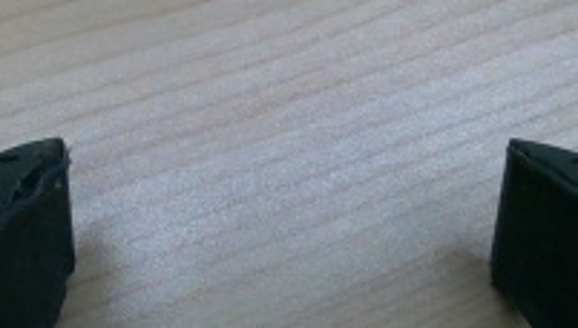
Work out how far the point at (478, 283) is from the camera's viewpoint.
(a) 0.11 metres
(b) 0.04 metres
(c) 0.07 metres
(a)
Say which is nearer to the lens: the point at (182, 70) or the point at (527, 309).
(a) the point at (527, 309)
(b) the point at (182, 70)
(a)
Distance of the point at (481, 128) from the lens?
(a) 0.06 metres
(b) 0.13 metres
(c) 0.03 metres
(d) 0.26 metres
(b)
